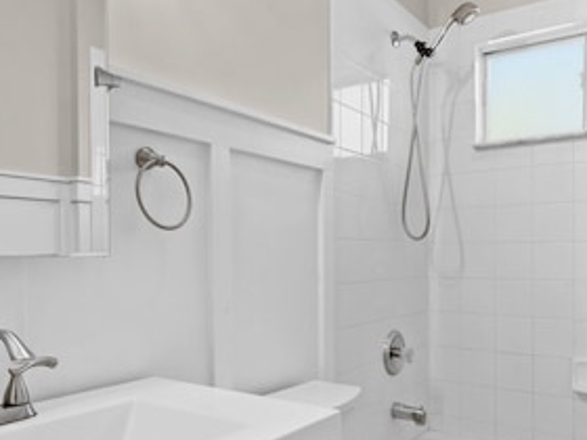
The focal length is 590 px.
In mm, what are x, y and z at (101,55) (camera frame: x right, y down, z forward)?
(-391, -332, 1239)

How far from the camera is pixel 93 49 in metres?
1.23

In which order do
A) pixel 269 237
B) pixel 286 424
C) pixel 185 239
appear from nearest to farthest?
pixel 286 424 < pixel 185 239 < pixel 269 237

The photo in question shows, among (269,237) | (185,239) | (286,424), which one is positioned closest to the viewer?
(286,424)

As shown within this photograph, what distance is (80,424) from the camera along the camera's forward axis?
40.9 inches

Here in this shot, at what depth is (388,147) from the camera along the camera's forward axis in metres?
2.32

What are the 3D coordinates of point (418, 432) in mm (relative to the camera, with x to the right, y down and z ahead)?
(525, 899, 2419)

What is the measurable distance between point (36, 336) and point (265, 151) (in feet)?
2.65

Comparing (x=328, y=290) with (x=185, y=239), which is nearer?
(x=185, y=239)

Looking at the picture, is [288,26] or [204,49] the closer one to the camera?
[204,49]

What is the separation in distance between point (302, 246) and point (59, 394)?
35.1 inches

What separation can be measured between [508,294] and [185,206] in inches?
61.6

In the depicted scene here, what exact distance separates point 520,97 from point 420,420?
143cm

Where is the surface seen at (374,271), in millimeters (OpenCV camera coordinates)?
(303, 197, 2196)

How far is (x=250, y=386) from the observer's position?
163cm

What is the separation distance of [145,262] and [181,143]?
1.01 feet

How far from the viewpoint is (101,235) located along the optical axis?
47.5 inches

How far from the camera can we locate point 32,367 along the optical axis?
1.03m

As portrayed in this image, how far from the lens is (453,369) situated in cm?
254

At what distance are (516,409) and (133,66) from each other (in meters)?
1.99

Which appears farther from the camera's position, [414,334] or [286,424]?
[414,334]

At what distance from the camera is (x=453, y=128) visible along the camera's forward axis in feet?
8.61

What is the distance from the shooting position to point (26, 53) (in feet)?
3.73
